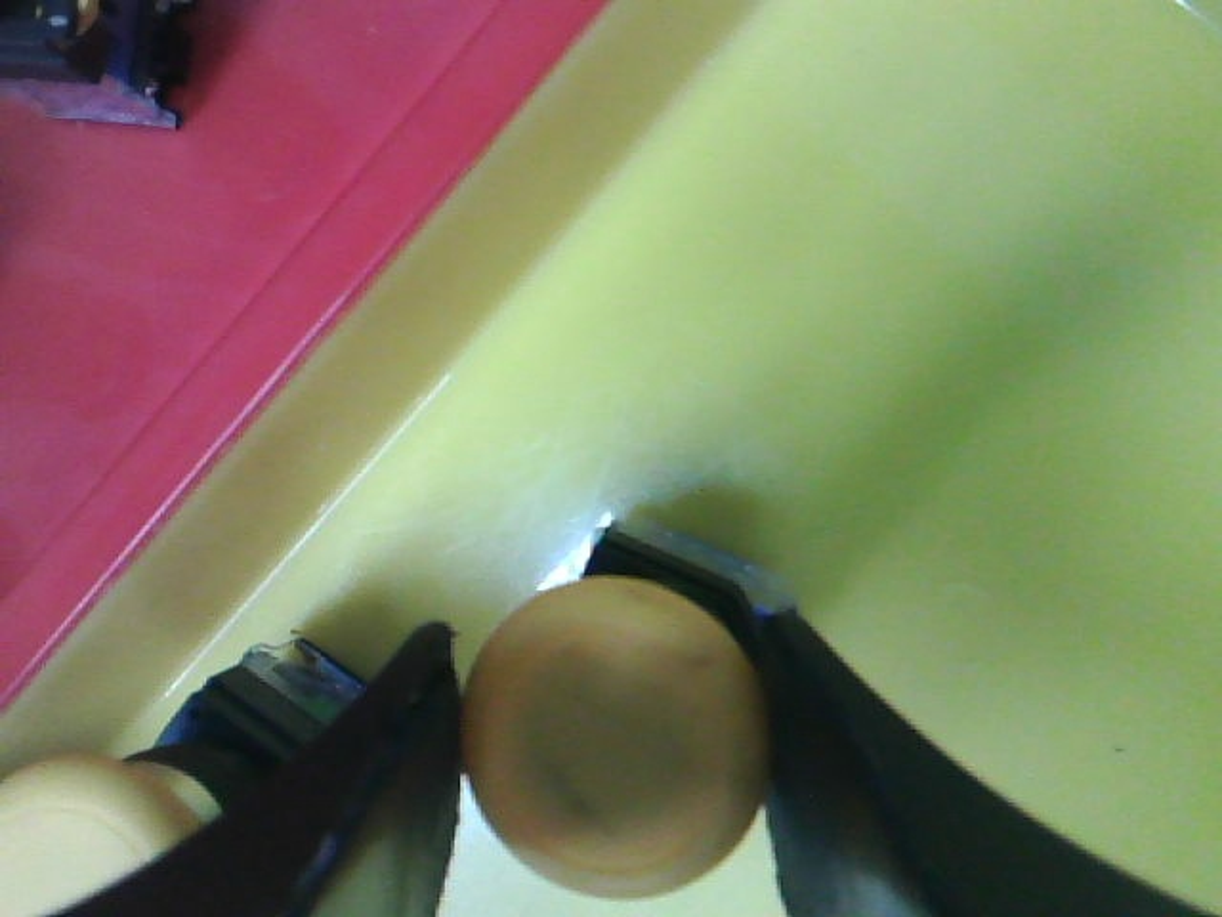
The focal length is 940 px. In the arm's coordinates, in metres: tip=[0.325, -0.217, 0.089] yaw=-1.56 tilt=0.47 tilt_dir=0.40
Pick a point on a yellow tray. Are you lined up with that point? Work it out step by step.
Yellow tray: at (837, 287)
Spot straight below the gripper: (629, 694)
Error right in the picture ≈ 0.030 m
Error up in the picture ≈ 0.065 m
Picture right, in the arm's axes = (cos(yaw), sin(yaw)) = (cos(-1.56), sin(-1.56)) = (0.011, -1.000)
Picture up, in the arm's axes = (-sin(yaw), cos(yaw)) = (1.000, 0.011)
Move = error right * picture right + error up * picture up = 0.030 * (0.011, -1.000) + 0.065 * (1.000, 0.011) = (0.065, -0.029) m
New position = tip + move = (0.325, -0.217) + (0.065, -0.029) = (0.390, -0.246) m
Distance to move = sqrt(0.065^2 + (-0.029)^2) = 0.071 m
Lined up (within 0.02 m)? 0.071 >= 0.02, so no
